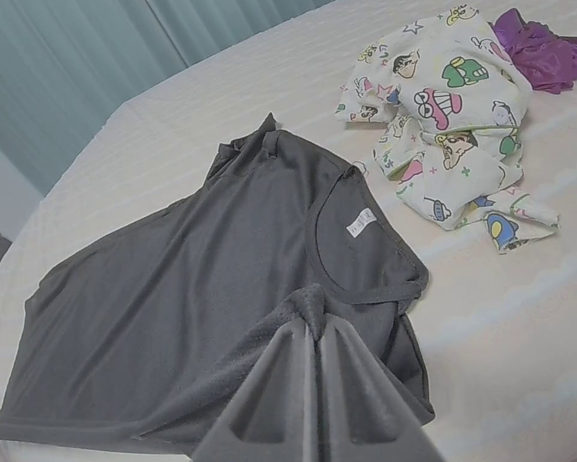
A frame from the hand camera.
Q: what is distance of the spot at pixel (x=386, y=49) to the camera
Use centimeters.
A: about 32.4 centimeters
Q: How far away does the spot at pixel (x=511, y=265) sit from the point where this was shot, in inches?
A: about 8.9 inches
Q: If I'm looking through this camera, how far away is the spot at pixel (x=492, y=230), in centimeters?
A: about 24.1 centimeters
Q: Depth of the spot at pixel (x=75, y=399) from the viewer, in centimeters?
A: about 31.8 centimeters
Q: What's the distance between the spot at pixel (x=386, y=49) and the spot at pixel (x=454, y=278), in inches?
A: about 10.7 inches
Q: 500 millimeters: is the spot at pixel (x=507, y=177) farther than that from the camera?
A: nope
